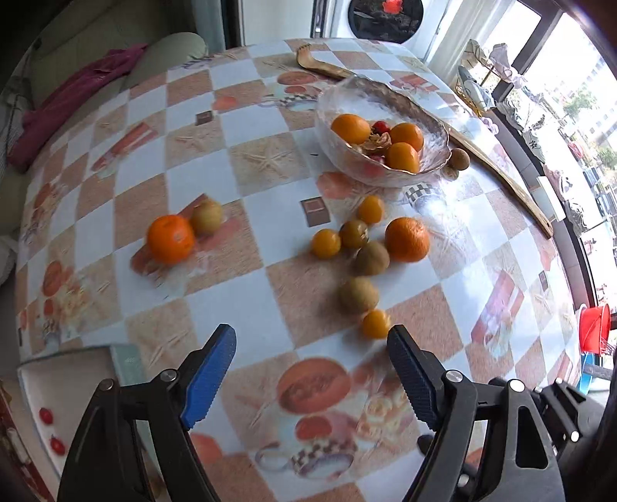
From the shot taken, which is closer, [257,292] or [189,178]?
[257,292]

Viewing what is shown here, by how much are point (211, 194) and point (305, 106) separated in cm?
15.0

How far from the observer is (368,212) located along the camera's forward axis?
0.596 feet

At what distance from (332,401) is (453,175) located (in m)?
0.260

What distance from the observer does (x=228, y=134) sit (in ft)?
0.689

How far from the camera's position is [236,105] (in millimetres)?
224

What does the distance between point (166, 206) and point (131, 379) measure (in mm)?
148

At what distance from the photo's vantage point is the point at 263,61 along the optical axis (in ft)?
0.833

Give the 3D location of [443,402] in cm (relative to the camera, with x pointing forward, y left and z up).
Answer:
(6.1, -4.4, -4.7)

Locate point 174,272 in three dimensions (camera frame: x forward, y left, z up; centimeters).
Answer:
(16.7, 10.9, -0.8)

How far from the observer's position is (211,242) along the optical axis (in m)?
0.177

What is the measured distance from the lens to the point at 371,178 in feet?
0.589

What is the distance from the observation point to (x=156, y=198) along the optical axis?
0.183m

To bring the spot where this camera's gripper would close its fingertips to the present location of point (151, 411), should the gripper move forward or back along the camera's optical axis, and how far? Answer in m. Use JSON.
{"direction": "back", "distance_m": 0.080}

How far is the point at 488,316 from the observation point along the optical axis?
7.12 inches

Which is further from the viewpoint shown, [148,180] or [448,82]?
[448,82]

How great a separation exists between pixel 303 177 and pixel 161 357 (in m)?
0.192

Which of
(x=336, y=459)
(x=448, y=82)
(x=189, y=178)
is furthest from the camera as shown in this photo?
(x=448, y=82)

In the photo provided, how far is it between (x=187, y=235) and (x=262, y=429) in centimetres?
15.1

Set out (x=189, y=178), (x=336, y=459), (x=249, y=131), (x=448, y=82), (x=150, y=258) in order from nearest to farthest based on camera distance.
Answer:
(x=336, y=459) < (x=150, y=258) < (x=189, y=178) < (x=249, y=131) < (x=448, y=82)

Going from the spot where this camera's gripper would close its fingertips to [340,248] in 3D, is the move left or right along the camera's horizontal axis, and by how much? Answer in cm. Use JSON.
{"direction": "right", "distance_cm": 2.3}

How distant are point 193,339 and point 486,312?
0.258m

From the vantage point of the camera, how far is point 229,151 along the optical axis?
20.4cm

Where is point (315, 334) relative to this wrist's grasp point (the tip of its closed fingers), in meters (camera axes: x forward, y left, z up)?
(0.035, -0.003, -0.016)

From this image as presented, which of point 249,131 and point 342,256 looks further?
point 249,131

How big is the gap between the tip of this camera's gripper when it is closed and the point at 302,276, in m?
0.053

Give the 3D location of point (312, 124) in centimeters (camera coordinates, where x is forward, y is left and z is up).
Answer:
(22.3, -0.2, 14.8)
